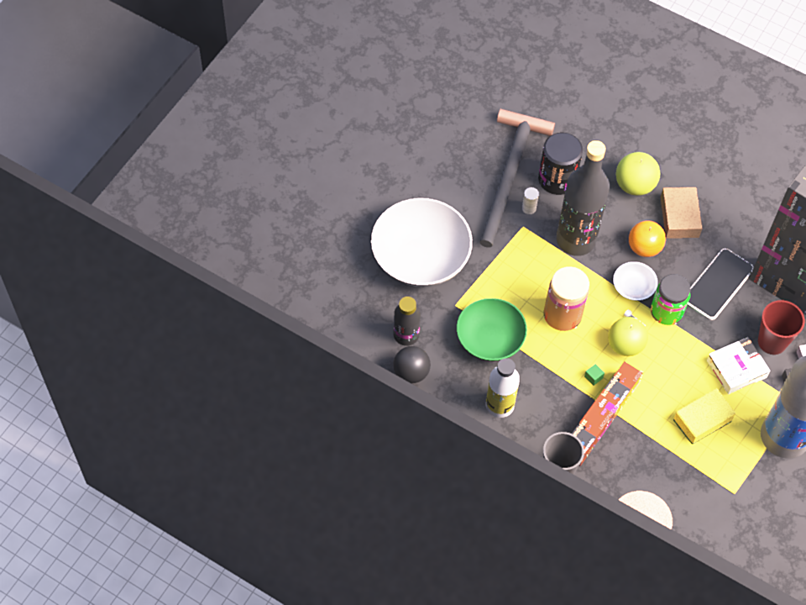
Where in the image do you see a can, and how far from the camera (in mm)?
(559, 161), 2928 mm

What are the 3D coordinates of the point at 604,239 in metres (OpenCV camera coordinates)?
(0.382, -0.118, 2.976)

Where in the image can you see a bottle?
[406, 322]

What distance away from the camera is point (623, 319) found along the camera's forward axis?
2.82 meters

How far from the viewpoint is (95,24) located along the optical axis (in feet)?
11.80

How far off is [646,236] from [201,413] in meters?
0.88

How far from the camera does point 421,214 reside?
9.726ft

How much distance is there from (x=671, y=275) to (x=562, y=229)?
224mm

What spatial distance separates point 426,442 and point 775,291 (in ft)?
2.94

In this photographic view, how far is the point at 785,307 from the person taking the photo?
2828 mm

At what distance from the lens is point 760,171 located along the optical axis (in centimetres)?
305.8

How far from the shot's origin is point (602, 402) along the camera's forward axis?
2.76 m

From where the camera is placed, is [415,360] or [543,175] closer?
[415,360]

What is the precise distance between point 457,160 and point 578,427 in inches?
24.48

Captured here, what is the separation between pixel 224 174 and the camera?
9.944ft

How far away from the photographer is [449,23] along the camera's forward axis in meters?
3.22

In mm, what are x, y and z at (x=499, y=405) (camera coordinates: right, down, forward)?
(169, 180, 2750)

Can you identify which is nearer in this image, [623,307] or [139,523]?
[623,307]
